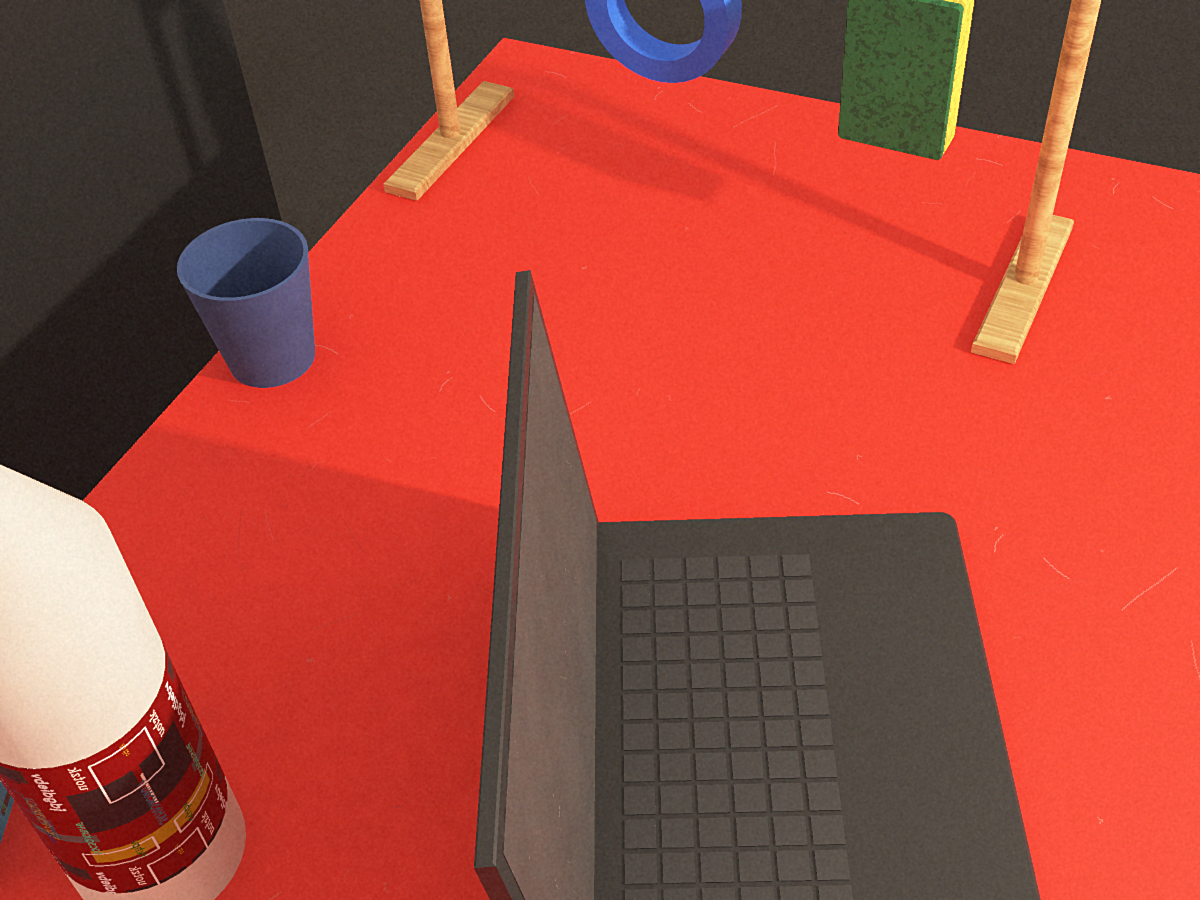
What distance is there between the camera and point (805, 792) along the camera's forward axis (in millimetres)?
729

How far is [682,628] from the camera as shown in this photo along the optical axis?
31.60 inches

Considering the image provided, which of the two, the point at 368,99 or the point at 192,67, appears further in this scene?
the point at 368,99

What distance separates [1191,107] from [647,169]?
160.5 centimetres

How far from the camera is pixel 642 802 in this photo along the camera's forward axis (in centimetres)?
72.8

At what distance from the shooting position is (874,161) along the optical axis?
1.123m

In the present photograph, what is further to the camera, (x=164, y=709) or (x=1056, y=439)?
(x=1056, y=439)

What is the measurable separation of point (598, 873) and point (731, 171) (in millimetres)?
612

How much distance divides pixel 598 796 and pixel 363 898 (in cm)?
12.9

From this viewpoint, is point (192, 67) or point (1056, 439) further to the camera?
point (192, 67)

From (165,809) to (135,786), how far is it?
0.097ft

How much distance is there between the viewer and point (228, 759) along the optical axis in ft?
2.538

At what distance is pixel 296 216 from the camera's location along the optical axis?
2287mm

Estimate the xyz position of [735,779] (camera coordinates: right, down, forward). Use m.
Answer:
(0.071, 0.172, 0.735)

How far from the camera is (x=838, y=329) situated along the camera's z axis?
38.92 inches

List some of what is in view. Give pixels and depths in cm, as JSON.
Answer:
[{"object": "laptop", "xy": [729, 695], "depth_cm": 77.0}]

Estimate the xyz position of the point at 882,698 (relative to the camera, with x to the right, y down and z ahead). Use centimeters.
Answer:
(15.3, 13.5, 76.5)

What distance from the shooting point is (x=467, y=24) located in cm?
267.7
